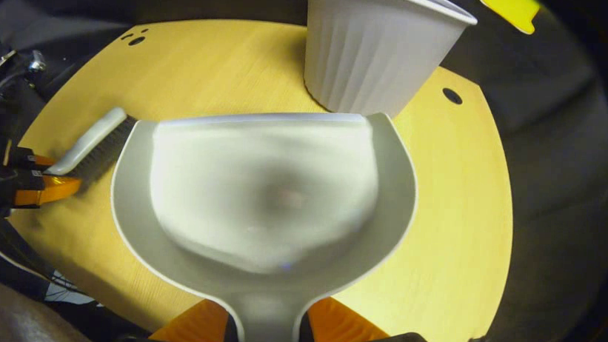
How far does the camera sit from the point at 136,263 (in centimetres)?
21.7

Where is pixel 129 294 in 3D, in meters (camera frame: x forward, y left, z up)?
(0.194, 0.208, -0.172)

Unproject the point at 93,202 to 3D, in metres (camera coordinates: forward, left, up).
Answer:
(0.239, 0.300, -0.047)

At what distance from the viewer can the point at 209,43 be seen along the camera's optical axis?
434 millimetres

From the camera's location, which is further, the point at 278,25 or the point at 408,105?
the point at 278,25

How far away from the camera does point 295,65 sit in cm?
40.8

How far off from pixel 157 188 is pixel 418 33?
0.978 ft

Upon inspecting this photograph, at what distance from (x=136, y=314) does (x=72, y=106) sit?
0.513 meters

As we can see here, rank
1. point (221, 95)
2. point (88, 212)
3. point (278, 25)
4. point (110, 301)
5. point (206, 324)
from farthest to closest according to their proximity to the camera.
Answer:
point (278, 25) → point (221, 95) → point (88, 212) → point (110, 301) → point (206, 324)

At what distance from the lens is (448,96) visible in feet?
1.406

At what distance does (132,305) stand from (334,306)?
25.9 centimetres

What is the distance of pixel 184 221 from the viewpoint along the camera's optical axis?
6.13 inches

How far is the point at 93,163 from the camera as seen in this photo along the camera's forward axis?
0.732ft

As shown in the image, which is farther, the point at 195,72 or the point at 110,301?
the point at 195,72

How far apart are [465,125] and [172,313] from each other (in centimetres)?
59.6

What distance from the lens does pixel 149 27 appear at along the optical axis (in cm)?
49.3

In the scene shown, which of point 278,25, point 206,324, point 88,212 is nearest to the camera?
point 206,324

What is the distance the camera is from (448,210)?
11.91 inches

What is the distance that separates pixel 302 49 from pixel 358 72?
0.241 meters

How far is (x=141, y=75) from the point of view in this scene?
0.373 meters

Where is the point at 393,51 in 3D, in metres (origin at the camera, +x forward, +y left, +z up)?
(0.218, -0.104, 0.149)

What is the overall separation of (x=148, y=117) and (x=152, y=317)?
0.342 metres

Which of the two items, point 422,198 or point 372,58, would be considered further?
point 422,198
